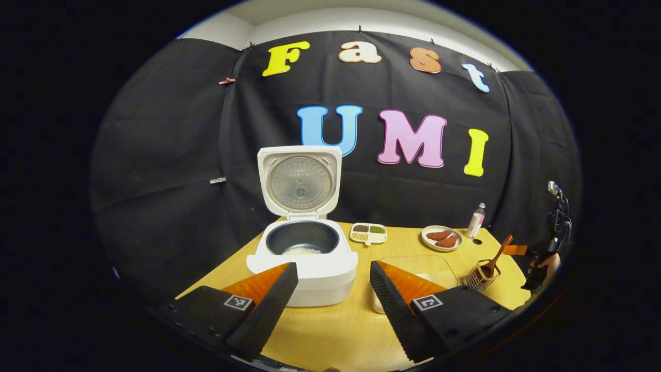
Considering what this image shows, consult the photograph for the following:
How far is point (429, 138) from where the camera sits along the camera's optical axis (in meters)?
0.663

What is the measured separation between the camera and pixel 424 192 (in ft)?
2.385

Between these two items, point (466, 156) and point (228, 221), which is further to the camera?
point (228, 221)

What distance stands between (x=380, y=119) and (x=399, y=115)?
10.0 centimetres

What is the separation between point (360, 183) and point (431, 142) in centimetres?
43.4

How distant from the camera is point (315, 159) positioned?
45.0cm

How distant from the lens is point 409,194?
2.445ft

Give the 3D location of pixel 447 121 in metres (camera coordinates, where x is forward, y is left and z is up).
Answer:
(0.613, -0.591, 0.390)

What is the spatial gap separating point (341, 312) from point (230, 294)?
1.213 feet

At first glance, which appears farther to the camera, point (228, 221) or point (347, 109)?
point (228, 221)

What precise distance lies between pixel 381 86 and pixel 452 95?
1.311 feet

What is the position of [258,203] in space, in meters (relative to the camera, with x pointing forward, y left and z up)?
(0.928, 0.442, -0.099)

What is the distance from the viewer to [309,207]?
52.0 cm

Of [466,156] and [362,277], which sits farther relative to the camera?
[466,156]

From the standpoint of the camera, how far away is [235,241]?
93.4 cm

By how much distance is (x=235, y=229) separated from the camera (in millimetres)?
926

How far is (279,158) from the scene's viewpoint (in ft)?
1.438
